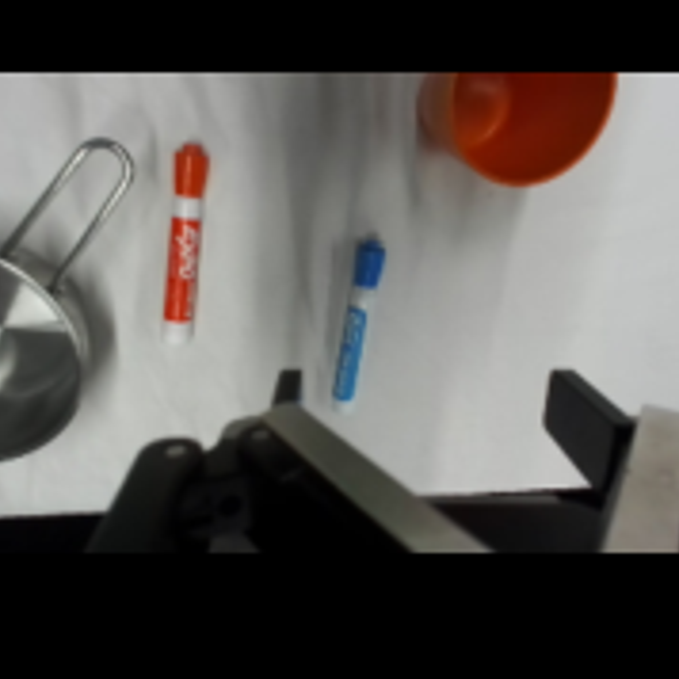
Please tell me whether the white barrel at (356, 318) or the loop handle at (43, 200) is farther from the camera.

the white barrel

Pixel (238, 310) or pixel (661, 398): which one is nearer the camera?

pixel (238, 310)

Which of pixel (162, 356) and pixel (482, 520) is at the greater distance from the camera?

pixel (162, 356)

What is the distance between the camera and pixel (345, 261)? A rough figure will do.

0.30 m

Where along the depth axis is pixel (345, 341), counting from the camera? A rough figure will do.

0.31 m

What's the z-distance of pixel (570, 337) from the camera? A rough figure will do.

0.35 m

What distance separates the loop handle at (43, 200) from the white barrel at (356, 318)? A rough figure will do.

0.19 m

